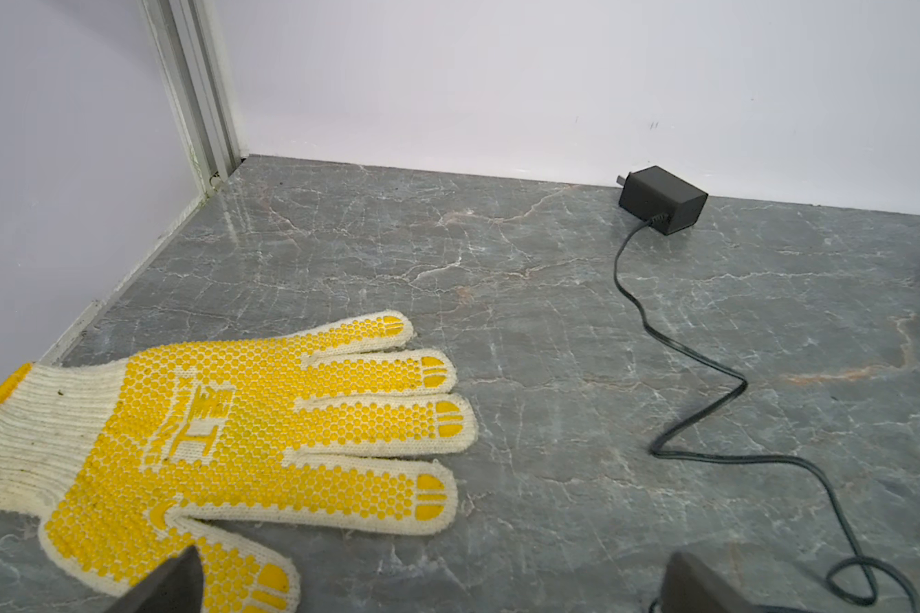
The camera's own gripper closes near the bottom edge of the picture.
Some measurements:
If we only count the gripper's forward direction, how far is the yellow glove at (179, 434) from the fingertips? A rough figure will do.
The yellow glove is 114mm ahead.
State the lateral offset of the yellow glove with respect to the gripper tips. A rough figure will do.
Around 111mm to the left.
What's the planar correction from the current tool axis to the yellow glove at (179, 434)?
Go 111mm to the left and 56mm down.
